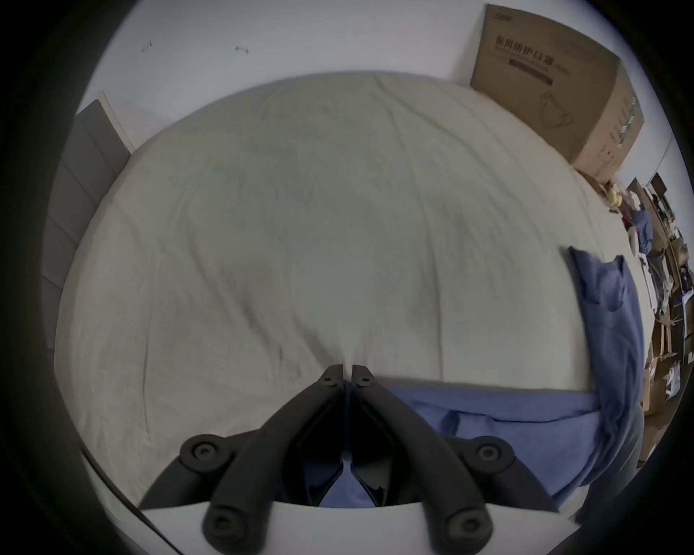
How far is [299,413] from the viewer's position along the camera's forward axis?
64mm

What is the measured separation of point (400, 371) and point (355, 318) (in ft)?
0.154

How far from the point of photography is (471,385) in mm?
114

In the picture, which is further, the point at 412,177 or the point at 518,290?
the point at 412,177

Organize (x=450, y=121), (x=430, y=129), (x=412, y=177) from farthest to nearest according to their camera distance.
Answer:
(x=450, y=121) > (x=430, y=129) > (x=412, y=177)

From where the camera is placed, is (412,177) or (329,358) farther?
(412,177)

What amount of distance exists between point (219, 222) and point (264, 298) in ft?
0.338

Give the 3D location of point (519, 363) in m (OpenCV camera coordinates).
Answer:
(0.138, 0.068, 0.116)

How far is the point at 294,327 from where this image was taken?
0.441ft

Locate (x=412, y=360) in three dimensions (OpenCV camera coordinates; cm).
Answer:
(4.3, 5.4, 12.4)

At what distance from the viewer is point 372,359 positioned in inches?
4.93

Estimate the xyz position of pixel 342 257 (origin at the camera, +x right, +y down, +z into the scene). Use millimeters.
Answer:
(-4, -16, 156)

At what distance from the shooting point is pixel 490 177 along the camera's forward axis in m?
0.201

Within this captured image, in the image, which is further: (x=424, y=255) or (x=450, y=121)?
(x=450, y=121)

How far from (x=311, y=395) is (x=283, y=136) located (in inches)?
12.19

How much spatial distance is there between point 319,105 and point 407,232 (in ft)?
1.086

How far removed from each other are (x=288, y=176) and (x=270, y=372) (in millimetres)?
189

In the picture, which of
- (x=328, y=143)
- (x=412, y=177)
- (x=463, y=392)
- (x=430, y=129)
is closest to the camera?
(x=463, y=392)

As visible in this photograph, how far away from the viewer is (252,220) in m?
0.174

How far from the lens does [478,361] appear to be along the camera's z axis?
0.121m

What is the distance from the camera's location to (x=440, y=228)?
0.166m

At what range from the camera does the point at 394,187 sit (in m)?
0.187

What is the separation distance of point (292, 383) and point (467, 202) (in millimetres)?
225
